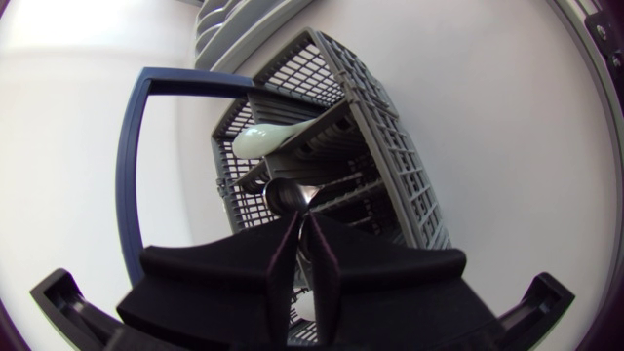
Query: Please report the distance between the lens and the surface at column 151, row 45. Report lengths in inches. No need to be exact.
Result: Roughly 26 in.
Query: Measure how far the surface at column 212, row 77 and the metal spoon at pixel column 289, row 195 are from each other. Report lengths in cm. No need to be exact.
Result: Roughly 10 cm.
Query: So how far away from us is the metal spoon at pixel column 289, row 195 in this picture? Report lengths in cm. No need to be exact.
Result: Roughly 13 cm.
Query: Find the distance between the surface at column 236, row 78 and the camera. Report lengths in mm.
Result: Roughly 155 mm.
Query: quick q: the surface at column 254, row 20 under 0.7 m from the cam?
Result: Yes.
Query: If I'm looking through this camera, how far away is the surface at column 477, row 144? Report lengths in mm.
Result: Roughly 153 mm.
